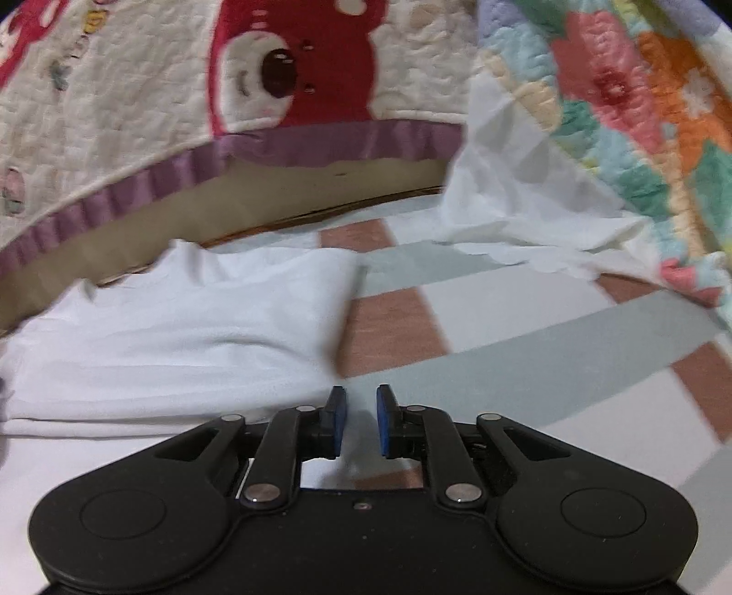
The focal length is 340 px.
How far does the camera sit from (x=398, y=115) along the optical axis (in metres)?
0.319

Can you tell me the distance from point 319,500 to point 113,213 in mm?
427

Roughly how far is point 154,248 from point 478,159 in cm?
39.6

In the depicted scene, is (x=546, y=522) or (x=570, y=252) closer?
(x=546, y=522)

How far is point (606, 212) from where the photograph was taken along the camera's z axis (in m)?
0.255

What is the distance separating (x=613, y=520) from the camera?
0.130ft

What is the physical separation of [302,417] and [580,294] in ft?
0.709

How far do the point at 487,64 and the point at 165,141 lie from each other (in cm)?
34.4

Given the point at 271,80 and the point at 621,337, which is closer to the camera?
the point at 621,337

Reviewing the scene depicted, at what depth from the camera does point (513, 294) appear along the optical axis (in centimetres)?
22.6

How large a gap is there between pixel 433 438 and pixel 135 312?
32.4 centimetres

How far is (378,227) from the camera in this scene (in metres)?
0.332

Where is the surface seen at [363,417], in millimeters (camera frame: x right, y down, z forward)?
(0, 52, 172)

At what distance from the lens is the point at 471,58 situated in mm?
266

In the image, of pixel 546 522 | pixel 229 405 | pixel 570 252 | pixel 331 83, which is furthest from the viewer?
pixel 331 83

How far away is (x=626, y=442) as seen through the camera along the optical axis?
0.126 metres

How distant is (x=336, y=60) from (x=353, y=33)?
38mm

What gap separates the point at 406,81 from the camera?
0.296 metres

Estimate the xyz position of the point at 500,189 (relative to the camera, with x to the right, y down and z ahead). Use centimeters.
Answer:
(13.7, -12.8, 30.4)

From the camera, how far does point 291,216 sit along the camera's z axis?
1.254 feet

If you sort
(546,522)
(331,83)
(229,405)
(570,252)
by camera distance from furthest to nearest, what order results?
(331,83)
(570,252)
(229,405)
(546,522)

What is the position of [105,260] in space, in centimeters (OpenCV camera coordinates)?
(-35.3, -7.7, 36.3)
